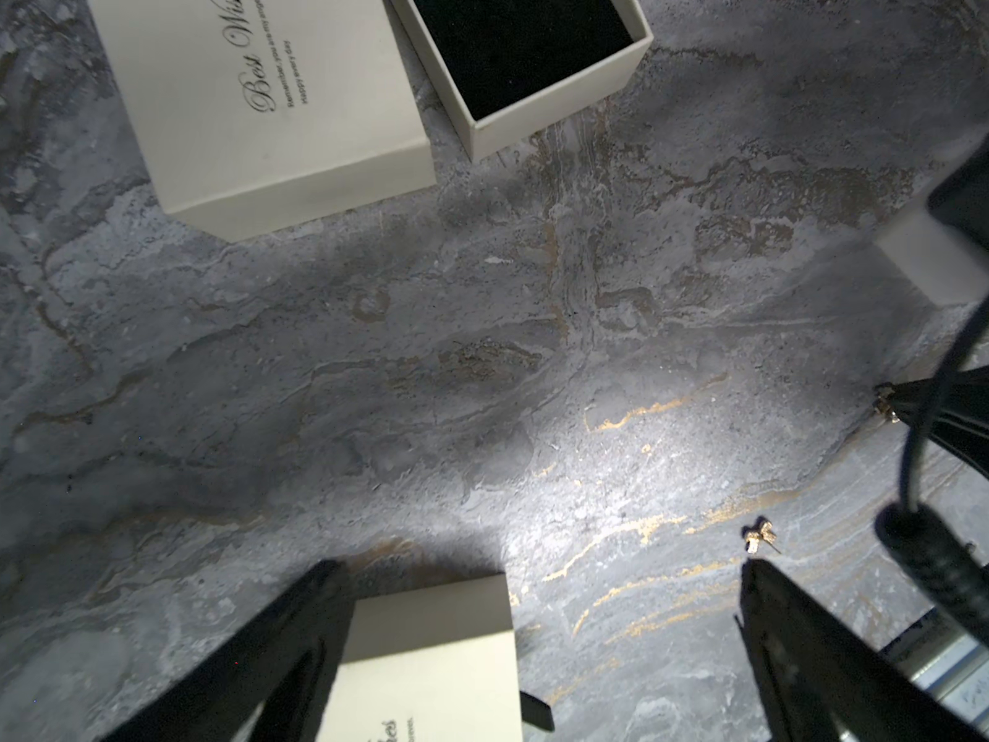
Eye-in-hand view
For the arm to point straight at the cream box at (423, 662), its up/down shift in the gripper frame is 57 mm down.
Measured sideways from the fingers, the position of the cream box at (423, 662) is 40 mm left.
